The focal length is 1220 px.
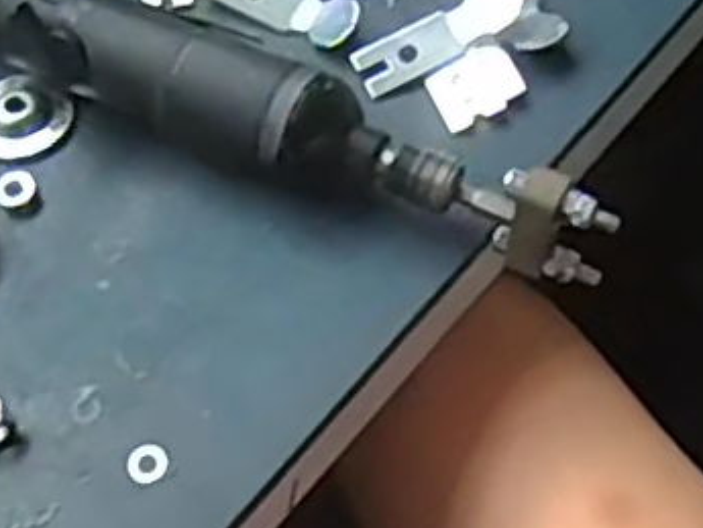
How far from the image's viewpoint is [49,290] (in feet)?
1.34

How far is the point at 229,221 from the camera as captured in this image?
0.42m

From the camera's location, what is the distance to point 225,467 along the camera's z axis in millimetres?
375

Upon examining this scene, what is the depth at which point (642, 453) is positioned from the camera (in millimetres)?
439

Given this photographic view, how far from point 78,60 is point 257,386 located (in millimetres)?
130

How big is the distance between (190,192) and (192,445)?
0.307 feet

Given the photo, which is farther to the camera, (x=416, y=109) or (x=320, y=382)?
(x=416, y=109)

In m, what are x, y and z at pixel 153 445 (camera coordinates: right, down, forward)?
(-0.061, 0.056, 0.376)

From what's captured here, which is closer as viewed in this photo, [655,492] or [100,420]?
[100,420]

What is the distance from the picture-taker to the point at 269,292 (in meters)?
0.40

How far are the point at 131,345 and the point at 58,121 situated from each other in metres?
0.10

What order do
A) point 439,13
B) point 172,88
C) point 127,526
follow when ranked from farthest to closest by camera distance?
point 439,13
point 172,88
point 127,526

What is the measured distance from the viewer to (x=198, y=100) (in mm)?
405

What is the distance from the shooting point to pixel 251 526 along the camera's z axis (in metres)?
0.40

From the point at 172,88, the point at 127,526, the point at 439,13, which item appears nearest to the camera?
the point at 127,526

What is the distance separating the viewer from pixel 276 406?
385mm

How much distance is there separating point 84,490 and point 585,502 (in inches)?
6.60

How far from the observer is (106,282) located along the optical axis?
16.12 inches

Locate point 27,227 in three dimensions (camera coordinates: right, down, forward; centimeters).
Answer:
(-11.4, -1.3, 42.1)

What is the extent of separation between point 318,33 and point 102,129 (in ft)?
0.29

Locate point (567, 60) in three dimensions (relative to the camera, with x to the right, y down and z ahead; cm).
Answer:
(7.7, -7.3, 44.4)

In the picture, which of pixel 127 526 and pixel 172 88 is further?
pixel 172 88

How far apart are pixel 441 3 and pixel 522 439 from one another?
16.1cm
